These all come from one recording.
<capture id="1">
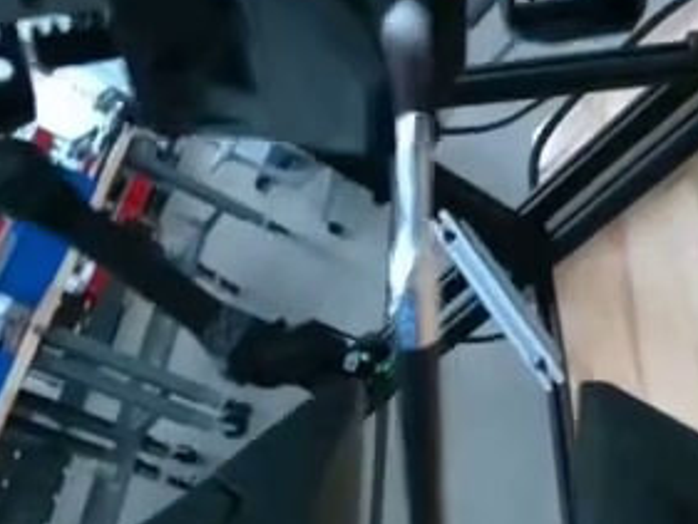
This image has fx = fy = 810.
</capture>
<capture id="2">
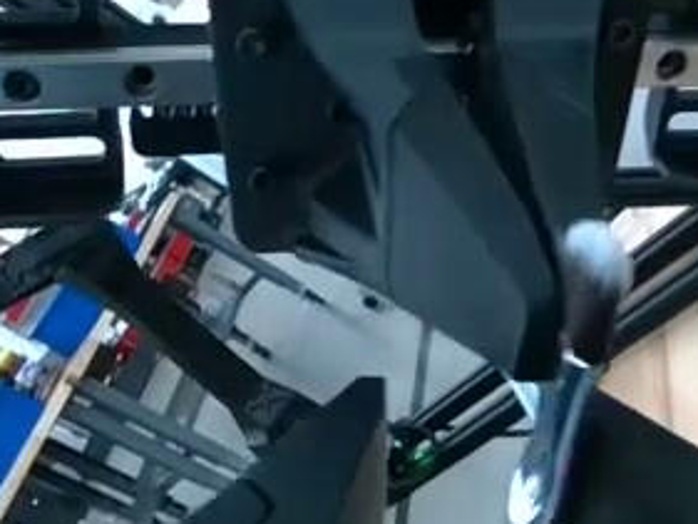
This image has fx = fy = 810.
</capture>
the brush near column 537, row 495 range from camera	0.09m
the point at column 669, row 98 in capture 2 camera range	0.17m
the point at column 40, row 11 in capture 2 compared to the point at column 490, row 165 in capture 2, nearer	the point at column 490, row 165 in capture 2
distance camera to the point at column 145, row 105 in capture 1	0.17m
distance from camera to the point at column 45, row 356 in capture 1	3.39m
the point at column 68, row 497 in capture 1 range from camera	3.51m
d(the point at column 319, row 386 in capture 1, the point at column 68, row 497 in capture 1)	3.11m
